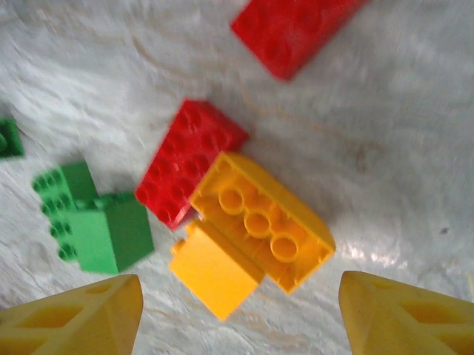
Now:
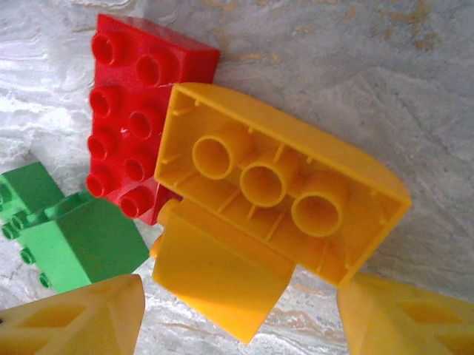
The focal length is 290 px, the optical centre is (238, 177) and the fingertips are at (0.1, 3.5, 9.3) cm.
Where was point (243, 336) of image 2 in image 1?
[220, 314]
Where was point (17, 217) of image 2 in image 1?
[61, 199]
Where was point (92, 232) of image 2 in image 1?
[124, 225]
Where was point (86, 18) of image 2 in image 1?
[164, 83]
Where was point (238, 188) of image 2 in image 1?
[241, 221]
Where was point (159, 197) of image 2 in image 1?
[186, 213]
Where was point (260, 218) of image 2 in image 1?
[250, 242]
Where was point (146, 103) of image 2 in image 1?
[198, 156]
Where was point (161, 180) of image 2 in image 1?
[194, 205]
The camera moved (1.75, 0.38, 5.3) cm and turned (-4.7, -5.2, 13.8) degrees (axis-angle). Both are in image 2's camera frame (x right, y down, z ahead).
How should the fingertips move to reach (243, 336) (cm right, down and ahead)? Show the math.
Same point in image 1: (220, 314)
Lens distortion: small
Corrected for the turn = (220, 314) rotated by (4.7, 5.2, -13.8) degrees = (276, 284)
Parallax in y = 284 − 336 = -52 px
Pixels from centre = 284 − 177 = 107 px
Depth = (focal length × move down − pixels from centre × move ahead) ÷ parallax = (290 × 0.38 − 107 × 5.3) ÷ (-52) = (110.2 − 567.1) ÷ (-52) = -456.9 ÷ (-52) = 8.8 cm
Right of the camera = (x − centre x) × depth ÷ focal length = (243 − 238) × 8.8 ÷ 290 = 0.2 cm
Down from the camera = (y − centre y) × depth ÷ focal length = (336 − 177) × 8.8 ÷ 290 = 4.8 cm
Offset = (right, down, depth) − fingertips = (0.2, 4.8, 8.8) − (0.1, 3.5, 9.3) = (0.1, 1.3, -0.5) cm
Between the fingers? yes
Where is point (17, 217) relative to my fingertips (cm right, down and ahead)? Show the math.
Same point in image 1: (61, 199)
Lens distortion: small
Corrected for the turn = (61, 199) rotated by (4.7, 5.2, -13.8) degrees = (103, 211)
Parallax in x = 103 − 17 = 86 px
Pixels from centre = 103 − 238 = -135 px
Depth = (focal length × move right − pixels from centre × move ahead) ÷ parallax = (290 × 1.75 − (-135) × 5.3) ÷ 86 = (507.5 − (-715.5)) ÷ 86 = 1223 ÷ 86 = 14.2 cm
Right of the camera = (x − centre x) × depth ÷ focal length = (17 − 238) × 14.2 ÷ 290 = -10.8 cm
Down from the camera = (y − centre y) × depth ÷ focal length = (217 − 177) × 14.2 ÷ 290 = 2.0 cm
Offset = (right, down, depth) − fingertips = (-10.8, 2.0, 14.2) − (0.1, 3.5, 9.3) = (-10.9, -1.5, 4.9) cm
Between the fingers? no
